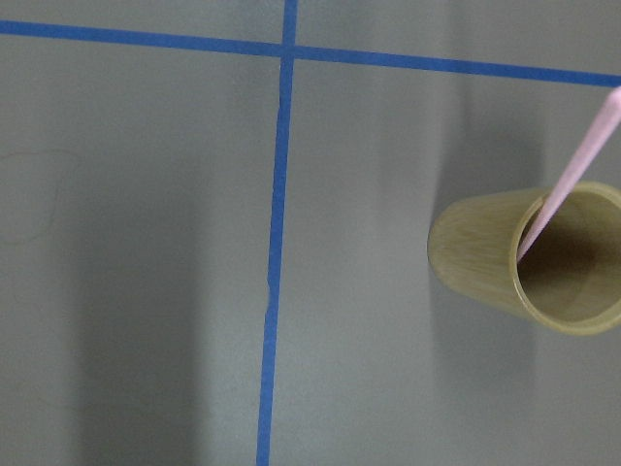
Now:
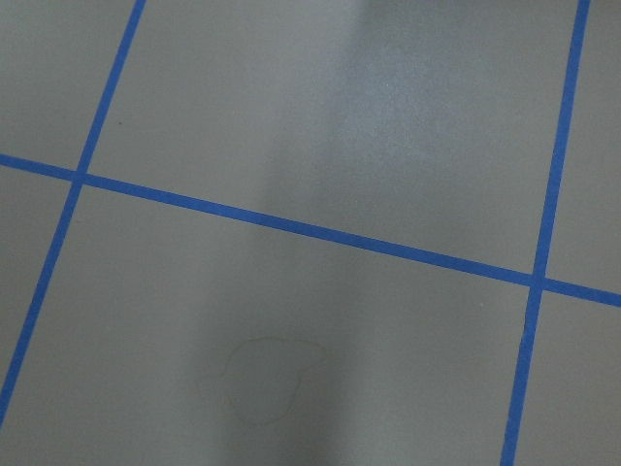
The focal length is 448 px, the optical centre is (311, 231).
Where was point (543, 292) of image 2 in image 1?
[295, 61]
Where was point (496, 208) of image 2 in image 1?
out of view
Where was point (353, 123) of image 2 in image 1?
out of view
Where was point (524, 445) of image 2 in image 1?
[290, 211]
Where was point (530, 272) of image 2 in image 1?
[279, 41]
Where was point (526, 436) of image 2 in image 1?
[291, 203]
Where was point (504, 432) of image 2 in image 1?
[270, 203]
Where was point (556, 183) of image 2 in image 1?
out of view
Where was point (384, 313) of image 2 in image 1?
[134, 107]
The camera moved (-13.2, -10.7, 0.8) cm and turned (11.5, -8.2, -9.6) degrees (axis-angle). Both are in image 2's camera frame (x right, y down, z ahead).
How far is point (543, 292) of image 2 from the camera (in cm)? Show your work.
Same point in image 1: (295, 61)
Lens distortion: small
Without the rotation = (295, 61) rotated by (-11.5, 8.2, 9.6) degrees = (378, 161)
Disparity in x = 378 - 543 = -165 px
Pixels from centre = 378 - 311 = 67 px
Depth = (focal length * move right - pixels from centre * move ahead) / disparity = (448 * (-13.2) - 67 * 0.8) / (-165) = (-5913.6 - 53.6) / (-165) = -5967.2 / (-165) = 36.2 cm
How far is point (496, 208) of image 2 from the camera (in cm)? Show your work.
Same point in image 1: out of view, so can't triangulate
Estimated depth: about 37.4 cm
